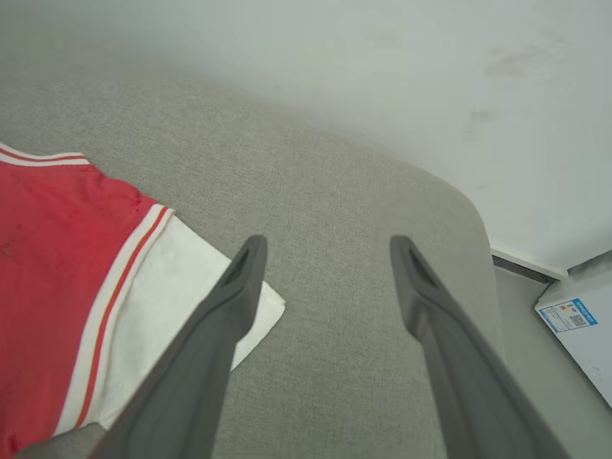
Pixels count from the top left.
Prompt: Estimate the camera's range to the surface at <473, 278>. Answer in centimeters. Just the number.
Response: 35.0

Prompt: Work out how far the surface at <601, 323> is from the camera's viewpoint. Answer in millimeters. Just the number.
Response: 698

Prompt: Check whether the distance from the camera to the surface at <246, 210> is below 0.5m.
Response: Yes.

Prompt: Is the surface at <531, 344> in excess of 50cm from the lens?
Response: Yes.

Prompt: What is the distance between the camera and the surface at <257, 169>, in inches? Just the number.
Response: 12.9

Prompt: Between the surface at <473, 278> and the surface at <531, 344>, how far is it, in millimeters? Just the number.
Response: 657

